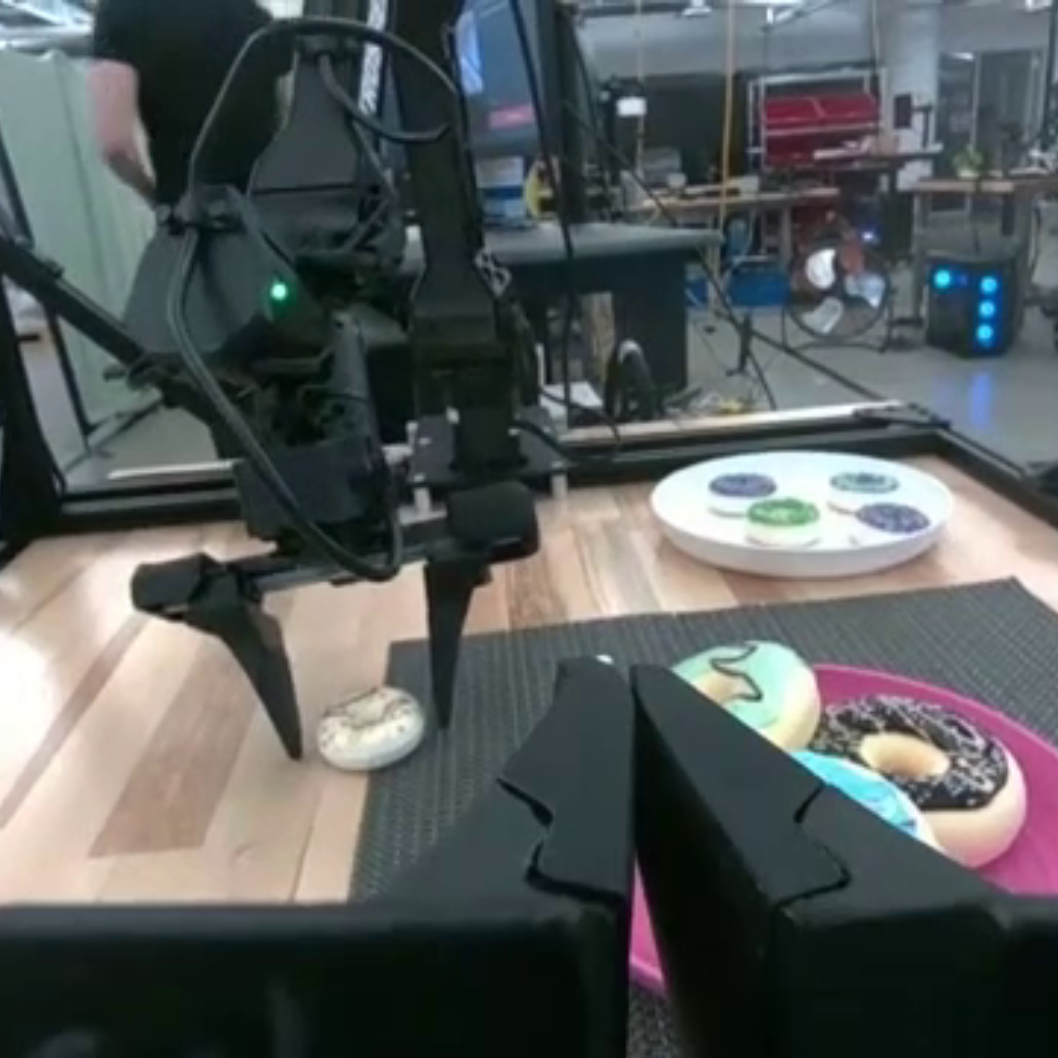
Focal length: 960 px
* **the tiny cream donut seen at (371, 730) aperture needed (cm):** 4.9
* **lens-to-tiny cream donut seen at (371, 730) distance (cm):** 42.4
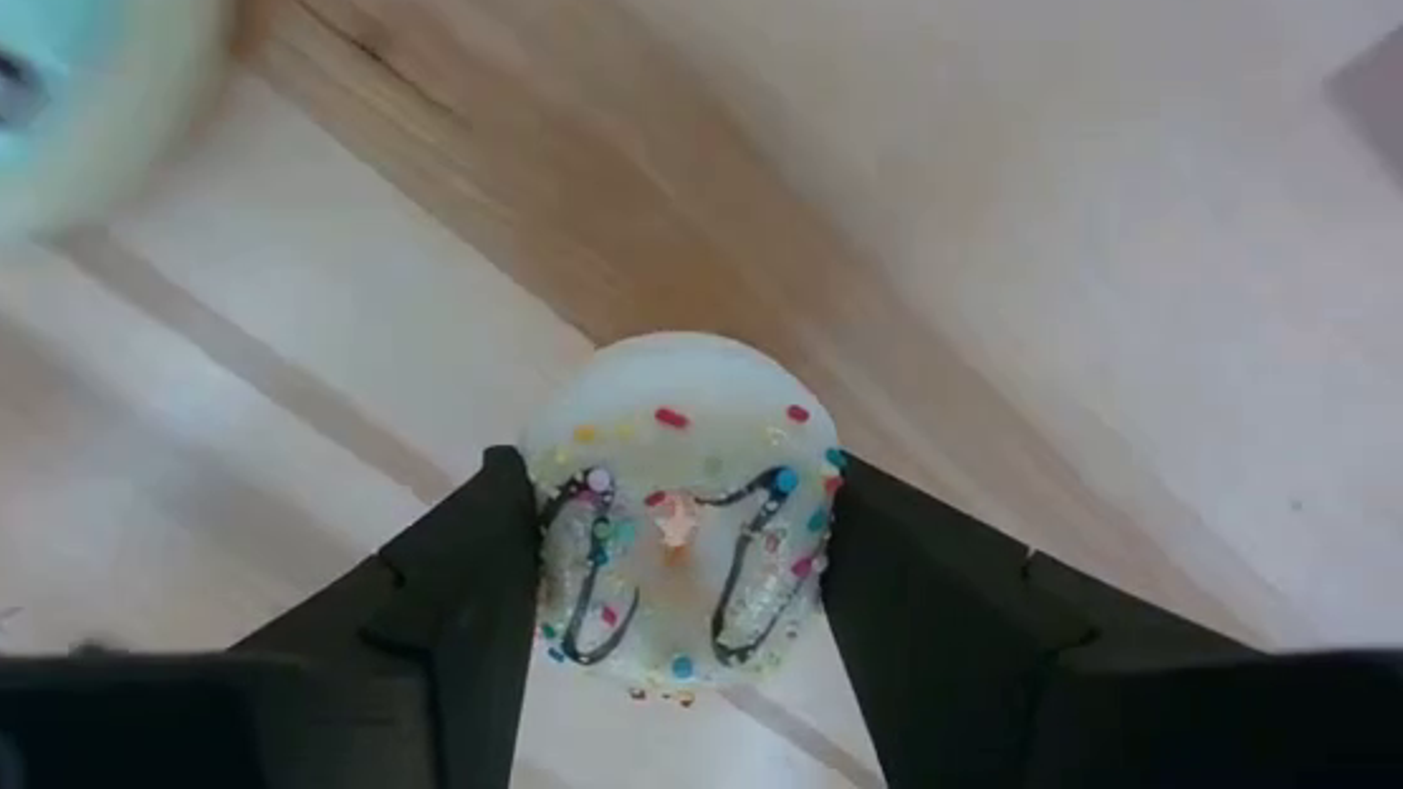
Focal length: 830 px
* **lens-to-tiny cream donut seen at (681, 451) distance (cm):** 9.4
